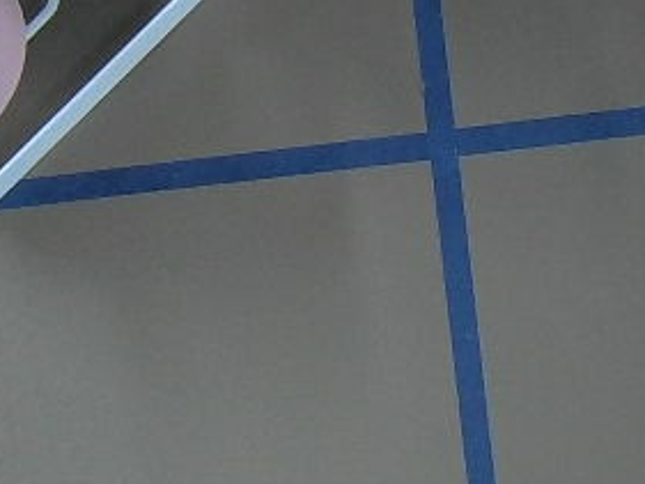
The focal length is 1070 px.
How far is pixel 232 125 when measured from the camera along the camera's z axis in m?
0.395

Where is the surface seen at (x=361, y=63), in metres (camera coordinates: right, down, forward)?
(0.014, -0.063, 0.391)

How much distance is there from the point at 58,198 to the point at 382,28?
13.0 cm

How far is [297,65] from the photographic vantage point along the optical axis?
0.394 metres

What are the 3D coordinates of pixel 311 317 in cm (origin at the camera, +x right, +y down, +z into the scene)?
(-0.4, 2.7, 38.3)

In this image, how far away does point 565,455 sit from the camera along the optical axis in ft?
1.200

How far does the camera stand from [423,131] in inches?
15.19

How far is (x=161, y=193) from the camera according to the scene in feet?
1.295

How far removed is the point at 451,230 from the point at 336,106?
0.060m

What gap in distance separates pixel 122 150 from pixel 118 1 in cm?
5.3

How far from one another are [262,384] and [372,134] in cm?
9.7

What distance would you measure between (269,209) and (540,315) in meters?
0.104

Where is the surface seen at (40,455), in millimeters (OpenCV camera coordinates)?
(-101, 77, 389)

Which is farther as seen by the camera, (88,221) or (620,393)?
(88,221)

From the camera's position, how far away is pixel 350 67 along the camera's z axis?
1.285ft

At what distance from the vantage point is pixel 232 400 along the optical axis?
15.08 inches

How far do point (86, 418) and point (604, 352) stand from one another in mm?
186

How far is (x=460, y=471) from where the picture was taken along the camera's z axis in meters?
0.370

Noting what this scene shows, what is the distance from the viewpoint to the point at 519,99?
0.383m

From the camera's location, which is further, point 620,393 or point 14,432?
point 14,432
